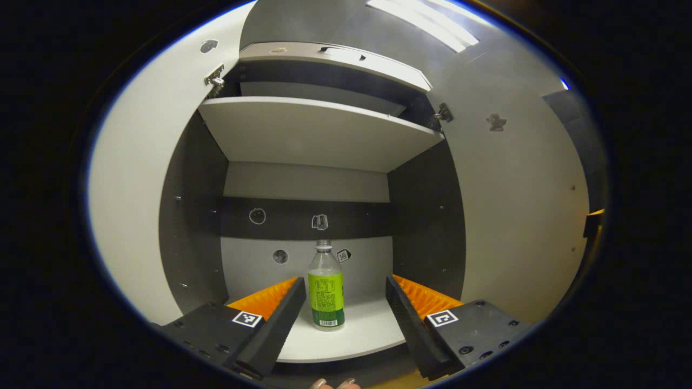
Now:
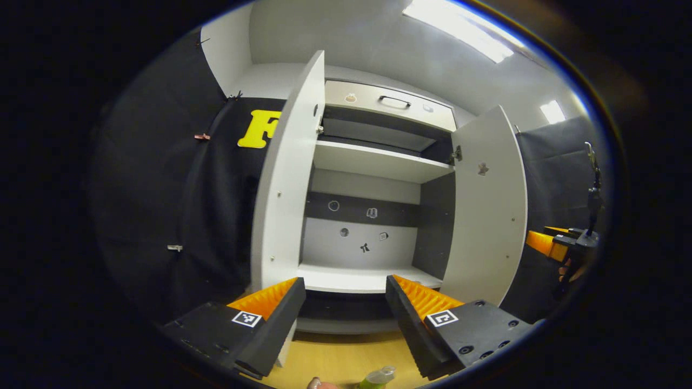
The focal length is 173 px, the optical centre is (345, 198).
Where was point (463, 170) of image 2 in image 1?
[461, 131]
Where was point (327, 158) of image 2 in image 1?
[240, 132]
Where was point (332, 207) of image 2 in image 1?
[255, 218]
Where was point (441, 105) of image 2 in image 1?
[404, 66]
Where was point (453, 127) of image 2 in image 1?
[427, 87]
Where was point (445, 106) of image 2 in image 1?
[410, 68]
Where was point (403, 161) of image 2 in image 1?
[364, 121]
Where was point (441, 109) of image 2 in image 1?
[406, 69]
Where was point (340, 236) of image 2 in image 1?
[275, 262]
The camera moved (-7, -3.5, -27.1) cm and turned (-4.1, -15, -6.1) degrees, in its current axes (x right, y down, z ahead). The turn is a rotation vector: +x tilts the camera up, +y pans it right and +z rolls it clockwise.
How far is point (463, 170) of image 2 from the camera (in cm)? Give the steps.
Same point in image 1: (461, 131)
Lens distortion: too large to triangulate
Depth by eye ≈ 46.0 cm
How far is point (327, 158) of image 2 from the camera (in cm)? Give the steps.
Same point in image 1: (240, 132)
Lens distortion: too large to triangulate
Depth by eye ≈ 59.5 cm
